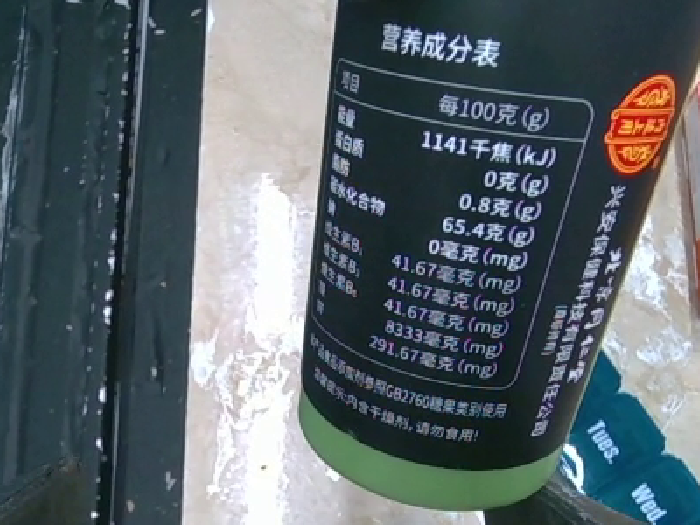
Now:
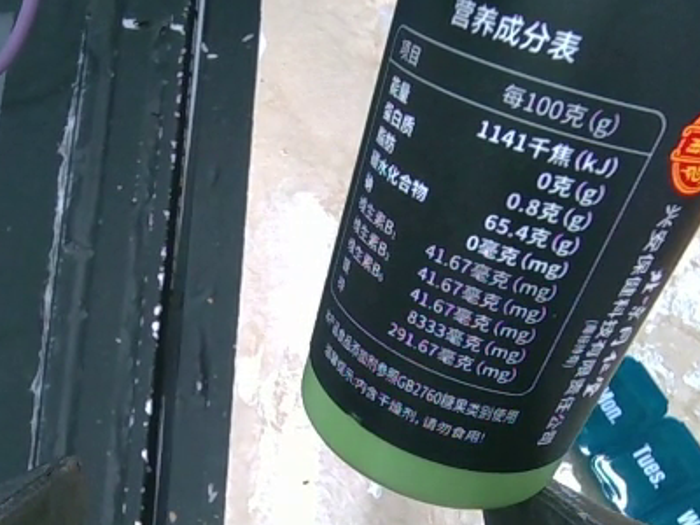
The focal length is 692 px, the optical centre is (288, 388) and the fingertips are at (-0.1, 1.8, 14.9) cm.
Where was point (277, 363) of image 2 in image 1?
[232, 347]
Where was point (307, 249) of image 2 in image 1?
[262, 230]
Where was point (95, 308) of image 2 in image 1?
[44, 295]
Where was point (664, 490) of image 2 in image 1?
[618, 465]
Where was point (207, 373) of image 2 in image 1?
[162, 359]
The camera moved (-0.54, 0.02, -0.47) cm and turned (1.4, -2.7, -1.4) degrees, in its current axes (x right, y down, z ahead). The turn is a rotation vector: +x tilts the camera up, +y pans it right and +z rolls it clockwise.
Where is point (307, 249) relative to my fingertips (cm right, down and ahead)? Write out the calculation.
Match in image 1: (262, 230)
Lens distortion: small
Without the rotation = (262, 230) rotated by (-1.4, 2.7, 1.4) degrees = (298, 248)
Parallax in x = 298 - 307 = -9 px, too small to triangulate
Depth by eye: about 34.3 cm
Right of the camera = (x - centre x) * depth / focal length = (307 - 288) * 34.3 / 692 = 0.9 cm
Down from the camera = (y - centre y) * depth / focal length = (249 - 388) * 34.3 / 692 = -6.9 cm
Offset = (right, down, depth) - fingertips = (0.9, -6.9, 34.3) - (-0.1, 1.8, 14.9) = (1.0, -8.7, 19.4) cm
If I closed now, would that point be between the fingertips? no
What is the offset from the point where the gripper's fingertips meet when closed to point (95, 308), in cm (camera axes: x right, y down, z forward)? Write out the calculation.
Match in image 1: (44, 295)
Lens distortion: small, but the shift is too small to rely on once the turn is undone
Depth by eye: about 35.9 cm
Right of the camera = (x - centre x) * depth / focal length = (95 - 288) * 35.9 / 692 = -10.0 cm
Down from the camera = (y - centre y) * depth / focal length = (308 - 388) * 35.9 / 692 = -4.2 cm
Offset = (right, down, depth) - fingertips = (-10.0, -4.2, 35.9) - (-0.1, 1.8, 14.9) = (-9.9, -6.0, 21.0) cm
If I closed now, would that point be between the fingertips? no
